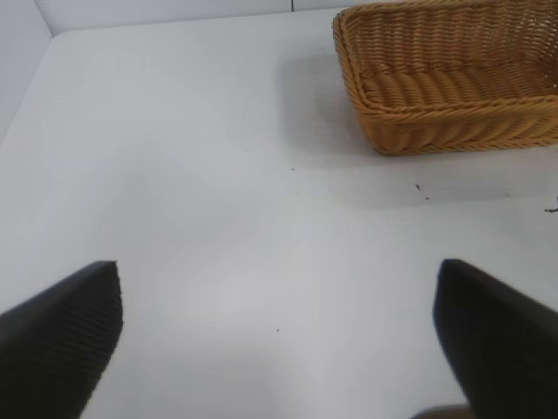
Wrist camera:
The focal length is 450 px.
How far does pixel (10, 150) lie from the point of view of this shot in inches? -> 18.3 in.
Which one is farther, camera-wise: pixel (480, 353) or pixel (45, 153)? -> Pixel (45, 153).
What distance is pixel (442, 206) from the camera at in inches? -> 16.0 in.
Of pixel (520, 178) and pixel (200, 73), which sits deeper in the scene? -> Pixel (200, 73).
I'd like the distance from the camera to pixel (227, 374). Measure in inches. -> 12.7 in.
